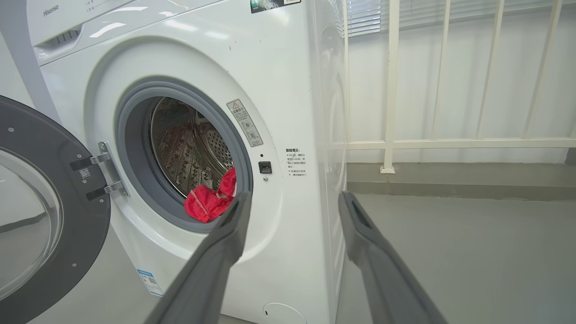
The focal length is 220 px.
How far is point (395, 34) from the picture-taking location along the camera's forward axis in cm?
85.0

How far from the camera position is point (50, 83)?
17.28 inches

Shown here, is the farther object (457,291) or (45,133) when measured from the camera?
(457,291)

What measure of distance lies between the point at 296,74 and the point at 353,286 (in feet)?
1.953

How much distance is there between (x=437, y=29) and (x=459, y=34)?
85mm

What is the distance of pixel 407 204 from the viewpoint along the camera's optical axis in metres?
0.930

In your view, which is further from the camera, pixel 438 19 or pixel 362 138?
pixel 362 138

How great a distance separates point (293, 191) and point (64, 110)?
52.3 centimetres

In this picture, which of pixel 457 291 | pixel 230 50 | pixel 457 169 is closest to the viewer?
pixel 230 50

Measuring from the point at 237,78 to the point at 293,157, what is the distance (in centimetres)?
13.8

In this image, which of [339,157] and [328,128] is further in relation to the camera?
[339,157]

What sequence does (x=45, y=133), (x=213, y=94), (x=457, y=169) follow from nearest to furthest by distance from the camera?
(x=213, y=94) → (x=45, y=133) → (x=457, y=169)

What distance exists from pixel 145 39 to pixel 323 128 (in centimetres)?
31.2

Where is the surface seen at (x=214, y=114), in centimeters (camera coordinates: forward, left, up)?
(36.1, 11.4, 7.7)

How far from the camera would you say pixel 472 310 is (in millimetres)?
499

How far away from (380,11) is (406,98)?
0.374 m

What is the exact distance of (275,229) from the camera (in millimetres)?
394

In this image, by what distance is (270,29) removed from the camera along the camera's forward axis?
0.272m

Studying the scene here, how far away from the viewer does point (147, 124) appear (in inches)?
19.36

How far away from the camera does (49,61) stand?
414 mm

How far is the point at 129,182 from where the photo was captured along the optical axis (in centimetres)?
50.9

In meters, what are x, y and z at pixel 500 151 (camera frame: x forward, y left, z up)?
(0.954, -0.986, 0.045)

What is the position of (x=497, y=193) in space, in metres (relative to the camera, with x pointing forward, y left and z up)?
(0.870, -0.883, -0.132)
